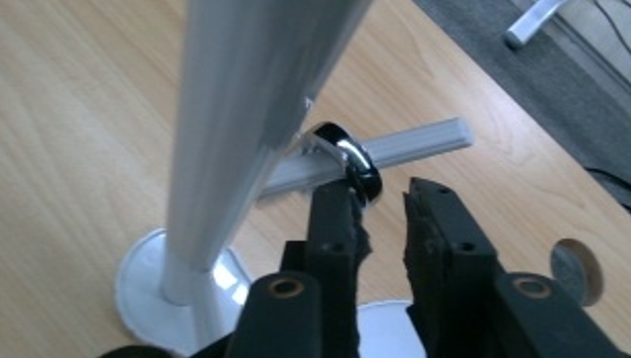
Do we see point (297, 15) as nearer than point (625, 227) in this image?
Yes

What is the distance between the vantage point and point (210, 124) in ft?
0.225

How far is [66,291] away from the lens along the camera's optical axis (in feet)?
0.680

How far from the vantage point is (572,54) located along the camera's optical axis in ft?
4.761

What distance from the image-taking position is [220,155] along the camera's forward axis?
75mm

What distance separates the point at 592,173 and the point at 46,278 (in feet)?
4.691

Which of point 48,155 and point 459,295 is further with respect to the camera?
point 48,155

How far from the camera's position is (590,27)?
154.2 centimetres

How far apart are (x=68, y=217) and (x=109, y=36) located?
10.8cm

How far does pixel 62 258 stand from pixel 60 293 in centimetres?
1.6

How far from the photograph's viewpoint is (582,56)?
1.464m

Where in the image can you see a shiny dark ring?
(354, 161)

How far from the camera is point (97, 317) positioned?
20.7cm

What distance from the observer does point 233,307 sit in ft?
0.706

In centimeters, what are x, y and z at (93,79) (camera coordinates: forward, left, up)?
(25.0, 12.0, 5.4)

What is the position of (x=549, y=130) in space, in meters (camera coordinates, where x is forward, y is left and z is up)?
(1.280, -0.693, 0.143)

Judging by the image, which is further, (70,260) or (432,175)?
(432,175)

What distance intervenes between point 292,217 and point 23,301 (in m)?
0.132
